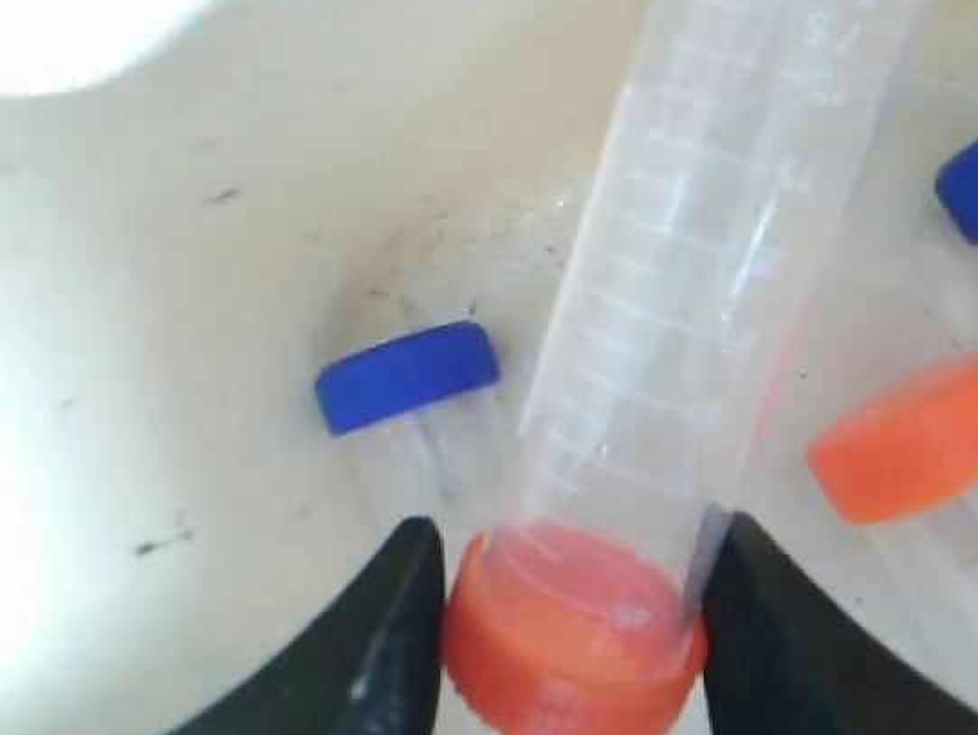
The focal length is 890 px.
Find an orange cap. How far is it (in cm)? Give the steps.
Position in the image: (574, 658)
Edge pixels: (447, 606), (694, 682)
Apparent span = √((694 − 447)² + (682 − 606)²) = 258 px
Real span ≈ 3.1 cm
Depth = focal length × real span ÷ apparent span = 890 × 3.1 ÷ 258 = 10.7 cm
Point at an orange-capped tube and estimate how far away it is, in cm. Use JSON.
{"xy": [704, 273], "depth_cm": 12.0}
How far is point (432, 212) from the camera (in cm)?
16.7
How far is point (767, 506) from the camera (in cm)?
16.0
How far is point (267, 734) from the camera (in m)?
0.070
